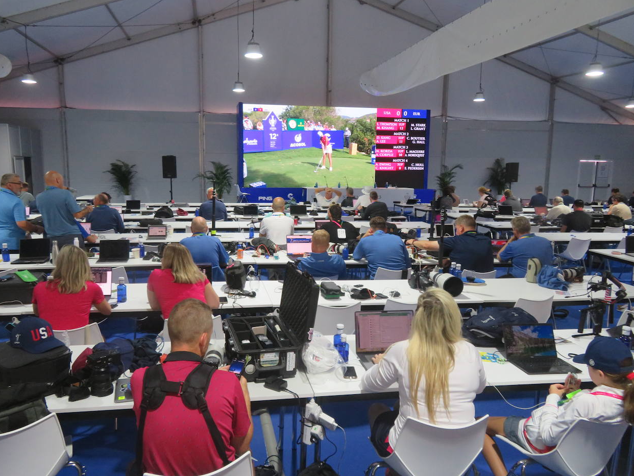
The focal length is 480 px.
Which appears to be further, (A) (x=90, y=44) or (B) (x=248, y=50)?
(A) (x=90, y=44)

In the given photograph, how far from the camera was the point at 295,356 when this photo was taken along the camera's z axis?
2.69 metres

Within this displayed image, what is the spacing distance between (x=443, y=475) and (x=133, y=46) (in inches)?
602

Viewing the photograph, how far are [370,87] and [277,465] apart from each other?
31.7 ft

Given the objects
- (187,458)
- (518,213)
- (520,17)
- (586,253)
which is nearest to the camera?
(187,458)

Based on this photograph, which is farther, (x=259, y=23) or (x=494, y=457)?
(x=259, y=23)

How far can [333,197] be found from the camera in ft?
42.7

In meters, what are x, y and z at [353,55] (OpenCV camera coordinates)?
(1.17, -5.87, 15.68)

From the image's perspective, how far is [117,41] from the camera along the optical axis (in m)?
14.2

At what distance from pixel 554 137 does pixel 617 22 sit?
6239 millimetres

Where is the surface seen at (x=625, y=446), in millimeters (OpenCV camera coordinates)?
(1772, 1201, 2800)

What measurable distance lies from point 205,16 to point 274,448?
48.4ft

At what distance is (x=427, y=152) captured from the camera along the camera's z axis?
52.3 feet

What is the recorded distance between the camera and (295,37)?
15283 millimetres

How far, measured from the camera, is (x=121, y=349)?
279cm

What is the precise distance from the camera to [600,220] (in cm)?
986

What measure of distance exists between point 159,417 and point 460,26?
672cm

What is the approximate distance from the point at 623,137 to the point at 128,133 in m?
17.7

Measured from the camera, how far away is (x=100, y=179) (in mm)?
14884

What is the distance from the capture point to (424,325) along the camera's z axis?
7.72 feet

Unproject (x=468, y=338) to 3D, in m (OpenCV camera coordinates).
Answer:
(1.05, 0.70, 3.36)

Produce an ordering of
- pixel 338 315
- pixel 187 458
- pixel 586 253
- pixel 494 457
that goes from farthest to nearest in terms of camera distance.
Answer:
1. pixel 586 253
2. pixel 338 315
3. pixel 494 457
4. pixel 187 458

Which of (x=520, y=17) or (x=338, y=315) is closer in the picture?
(x=338, y=315)
